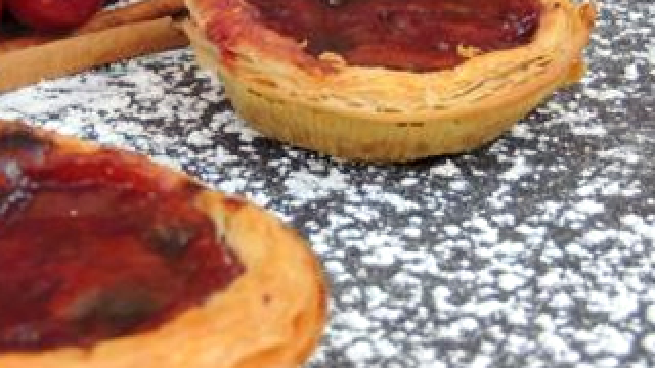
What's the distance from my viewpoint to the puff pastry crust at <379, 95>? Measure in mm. 423 millimetres.
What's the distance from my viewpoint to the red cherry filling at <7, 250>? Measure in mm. 369 millimetres.
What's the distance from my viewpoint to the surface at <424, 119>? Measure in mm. 425 millimetres.
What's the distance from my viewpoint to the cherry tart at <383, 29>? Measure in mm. 441 millimetres.
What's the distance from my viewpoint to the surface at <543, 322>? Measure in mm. 394 millimetres.
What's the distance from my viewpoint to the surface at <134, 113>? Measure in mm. 457 millimetres.
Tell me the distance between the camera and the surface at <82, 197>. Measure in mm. Depth: 380 millimetres.
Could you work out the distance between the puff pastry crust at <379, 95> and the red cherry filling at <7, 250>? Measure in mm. About 85 millimetres apart.
